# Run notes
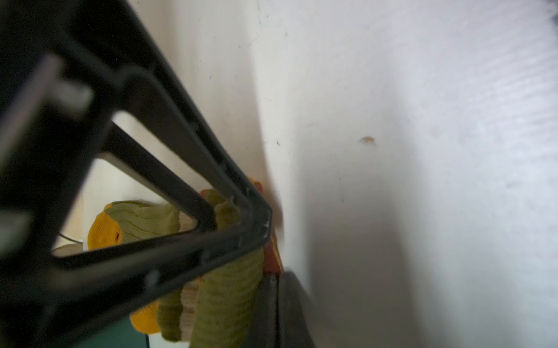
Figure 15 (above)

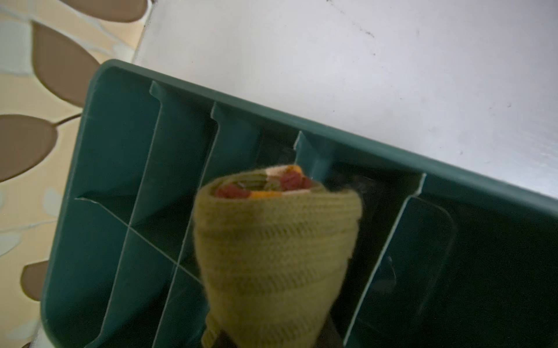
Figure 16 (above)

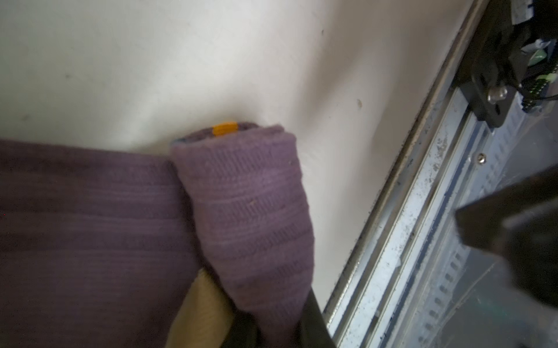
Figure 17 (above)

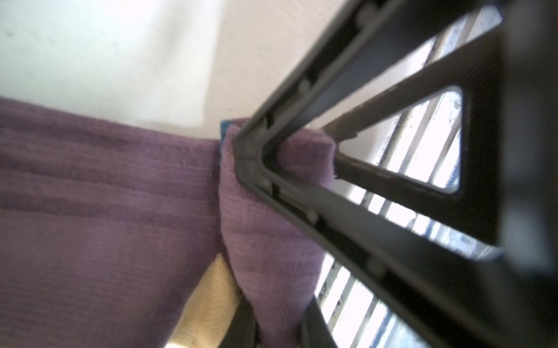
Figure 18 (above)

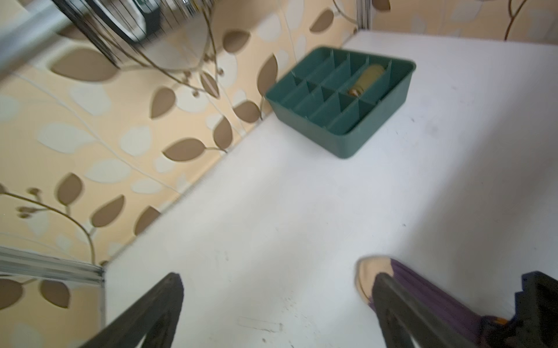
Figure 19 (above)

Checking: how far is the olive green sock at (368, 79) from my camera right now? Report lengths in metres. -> 0.454 m.
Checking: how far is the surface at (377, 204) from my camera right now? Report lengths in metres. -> 0.366 m.
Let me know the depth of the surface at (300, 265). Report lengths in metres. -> 0.361 m.
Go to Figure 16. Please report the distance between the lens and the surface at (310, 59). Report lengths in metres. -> 0.184 m.
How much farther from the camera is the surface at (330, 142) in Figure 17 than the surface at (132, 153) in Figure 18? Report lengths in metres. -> 0.039 m.
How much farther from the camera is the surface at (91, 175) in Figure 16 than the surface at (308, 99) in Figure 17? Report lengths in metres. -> 0.067 m.
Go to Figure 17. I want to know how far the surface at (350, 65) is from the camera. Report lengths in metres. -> 0.114 m.
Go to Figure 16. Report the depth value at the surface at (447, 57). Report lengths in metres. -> 0.147 m.
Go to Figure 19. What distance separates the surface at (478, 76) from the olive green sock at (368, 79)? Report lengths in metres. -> 0.232 m.
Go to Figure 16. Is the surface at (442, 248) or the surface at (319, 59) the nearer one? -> The surface at (442, 248).
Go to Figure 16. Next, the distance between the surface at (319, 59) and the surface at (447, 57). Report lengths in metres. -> 0.097 m.
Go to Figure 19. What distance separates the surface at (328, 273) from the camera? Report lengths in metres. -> 0.337 m.
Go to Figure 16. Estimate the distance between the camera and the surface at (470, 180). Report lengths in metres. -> 0.074 m.
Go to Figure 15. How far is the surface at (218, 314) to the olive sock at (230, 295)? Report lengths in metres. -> 0.008 m.
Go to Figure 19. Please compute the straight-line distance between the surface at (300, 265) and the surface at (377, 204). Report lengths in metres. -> 0.179 m.
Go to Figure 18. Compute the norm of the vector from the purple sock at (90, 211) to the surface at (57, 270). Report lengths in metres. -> 0.024 m.
